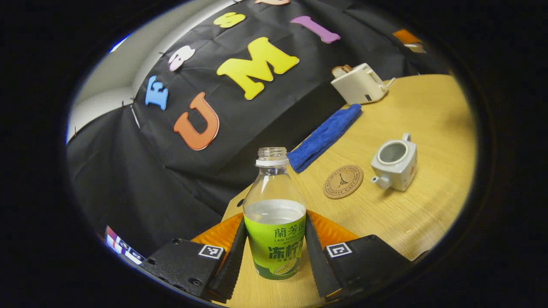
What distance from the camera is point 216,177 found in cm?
64.4

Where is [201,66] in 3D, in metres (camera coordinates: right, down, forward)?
(-0.362, -0.506, 0.488)

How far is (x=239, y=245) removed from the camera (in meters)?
0.077

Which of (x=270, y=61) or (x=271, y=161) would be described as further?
(x=270, y=61)

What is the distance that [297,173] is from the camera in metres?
0.395

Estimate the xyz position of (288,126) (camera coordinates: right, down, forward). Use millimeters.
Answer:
(60, -128, 560)

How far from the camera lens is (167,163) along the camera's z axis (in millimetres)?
610

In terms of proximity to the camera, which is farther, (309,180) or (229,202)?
(229,202)

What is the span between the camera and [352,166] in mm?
239

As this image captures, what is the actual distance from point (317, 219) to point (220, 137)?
0.577m

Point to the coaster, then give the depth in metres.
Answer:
(343,182), 0.226 metres

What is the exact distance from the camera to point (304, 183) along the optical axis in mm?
323

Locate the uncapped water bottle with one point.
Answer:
(274, 223)

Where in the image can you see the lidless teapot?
(394,160)

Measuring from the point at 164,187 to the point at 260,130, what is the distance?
60.6cm

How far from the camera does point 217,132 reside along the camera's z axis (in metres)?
0.585

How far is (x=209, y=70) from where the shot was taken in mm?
496

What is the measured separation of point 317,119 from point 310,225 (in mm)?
535

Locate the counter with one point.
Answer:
(428, 110)

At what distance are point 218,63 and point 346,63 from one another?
24.02 inches

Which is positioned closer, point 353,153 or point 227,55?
point 353,153
